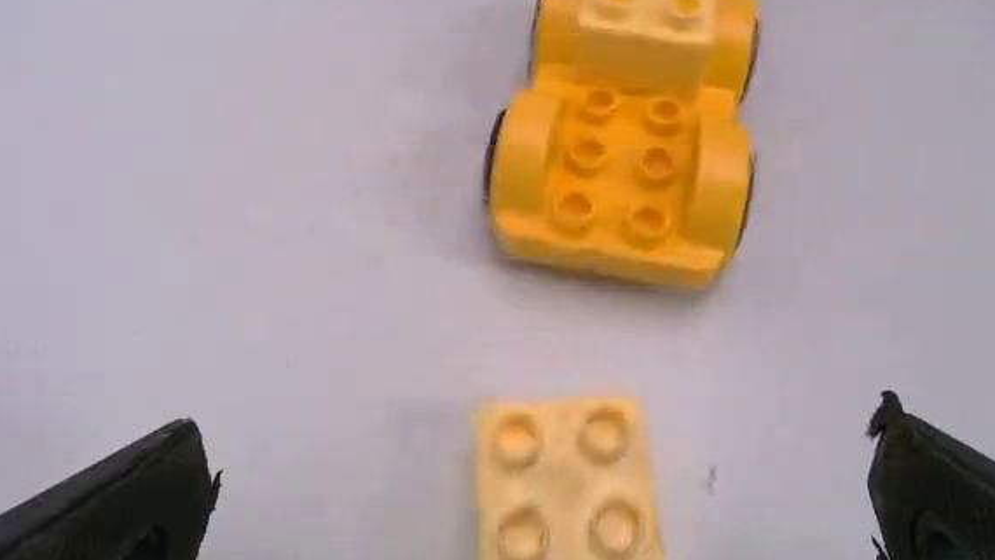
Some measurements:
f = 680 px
Is the gripper's aim off the pale yellow block seen at 643,44 by no more than 25 mm? (yes/no)

no

In the direction the gripper is pointing, how far off is the pale yellow block seen at 643,44?

91 mm

